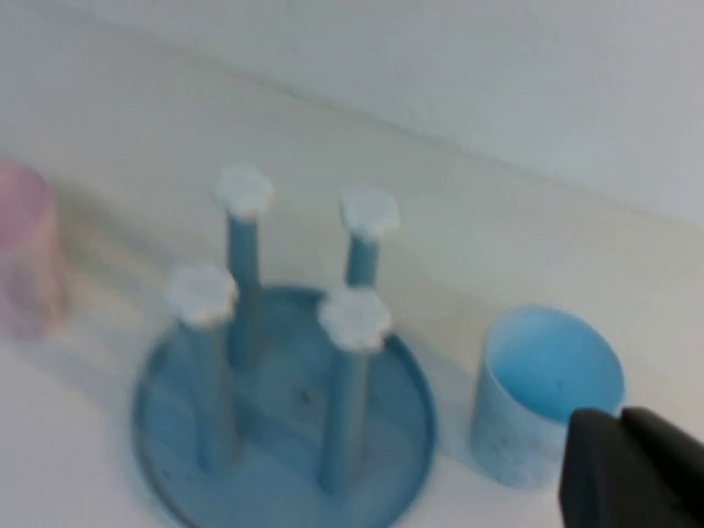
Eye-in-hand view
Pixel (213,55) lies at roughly 26.2 inches from the camera.
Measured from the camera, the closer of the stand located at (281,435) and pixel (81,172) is the stand located at (281,435).
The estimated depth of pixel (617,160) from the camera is 23.3 inches.
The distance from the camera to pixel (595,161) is 23.6 inches.
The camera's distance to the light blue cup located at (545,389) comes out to 16.4 inches.
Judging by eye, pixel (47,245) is 15.7 inches from the camera.
